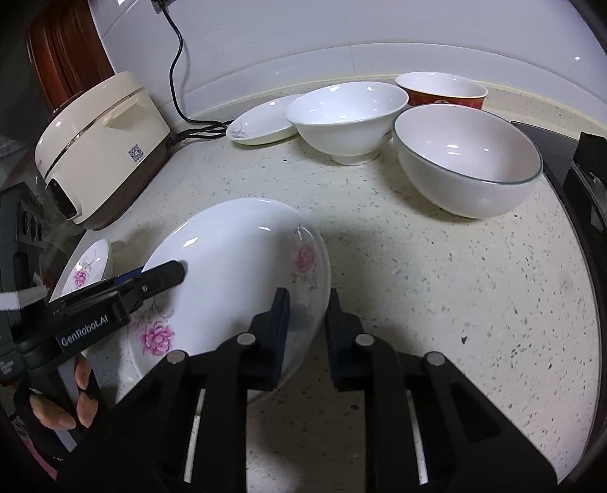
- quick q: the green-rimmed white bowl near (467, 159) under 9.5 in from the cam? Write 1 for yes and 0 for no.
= 1
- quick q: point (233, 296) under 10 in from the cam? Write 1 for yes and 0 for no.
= 1
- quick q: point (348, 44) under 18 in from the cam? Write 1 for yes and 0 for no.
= 1
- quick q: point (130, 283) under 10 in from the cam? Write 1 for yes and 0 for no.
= 1
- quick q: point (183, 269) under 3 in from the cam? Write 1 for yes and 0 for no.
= 0
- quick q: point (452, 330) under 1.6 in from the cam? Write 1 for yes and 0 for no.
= 0
